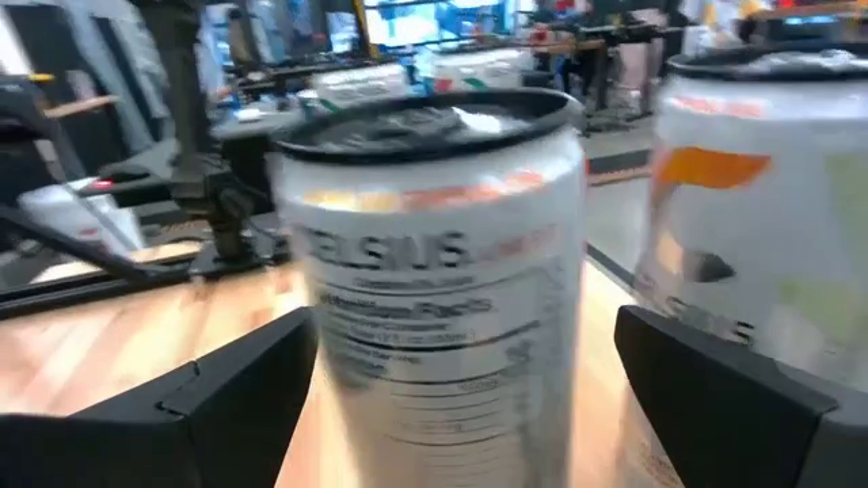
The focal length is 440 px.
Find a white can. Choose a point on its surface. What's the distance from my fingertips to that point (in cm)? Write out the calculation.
Where the fingertips would meet: at (472, 321), depth ≈ 10.9 cm
White can: at (354, 86), depth ≈ 24.4 cm
Ahead = object depth − fingertip depth = 24.4 − 10.9 = 13.5 cm
Right of the fingertips ≈ -5.2 cm
Down from the fingertips ≈ -10.9 cm
Total distance = √(ahead² + right² + down²) = √(13.5² + (-5.2)² + (-10.9)²) = 18.1 cm
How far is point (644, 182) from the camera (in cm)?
303.4
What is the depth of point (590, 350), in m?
0.440
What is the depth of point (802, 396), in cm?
6.2
